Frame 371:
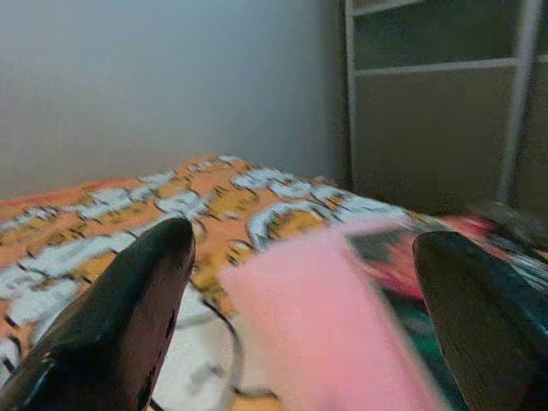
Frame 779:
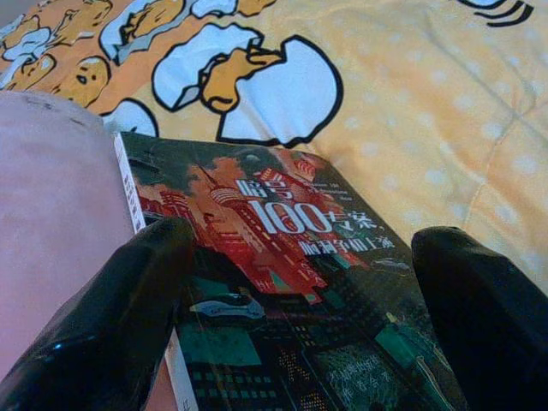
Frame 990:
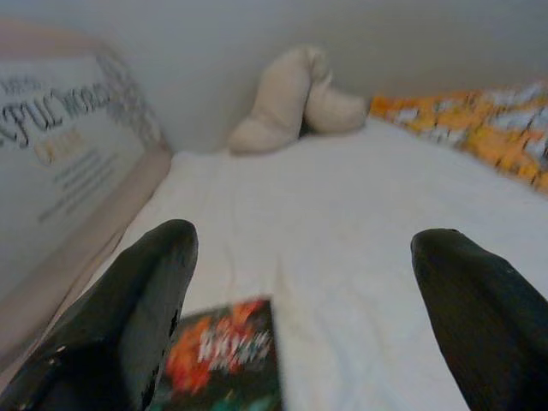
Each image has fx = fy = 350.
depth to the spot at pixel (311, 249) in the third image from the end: 31.6 centimetres.
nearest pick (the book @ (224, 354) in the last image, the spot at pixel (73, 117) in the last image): The book @ (224, 354) in the last image.
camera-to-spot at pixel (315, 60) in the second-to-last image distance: 30.0 centimetres.
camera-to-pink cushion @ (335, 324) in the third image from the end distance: 24.4 centimetres.
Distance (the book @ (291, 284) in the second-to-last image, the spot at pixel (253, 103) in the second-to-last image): 20.0 centimetres.
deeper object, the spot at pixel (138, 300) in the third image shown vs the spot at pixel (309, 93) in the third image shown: The spot at pixel (309, 93) in the third image shown.
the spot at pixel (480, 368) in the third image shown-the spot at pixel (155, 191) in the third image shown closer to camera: The spot at pixel (480, 368) in the third image shown.
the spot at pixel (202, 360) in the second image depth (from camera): 9.6 centimetres.
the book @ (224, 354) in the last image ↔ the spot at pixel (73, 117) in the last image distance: 66.8 centimetres.
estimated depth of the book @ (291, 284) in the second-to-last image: 13.8 centimetres.
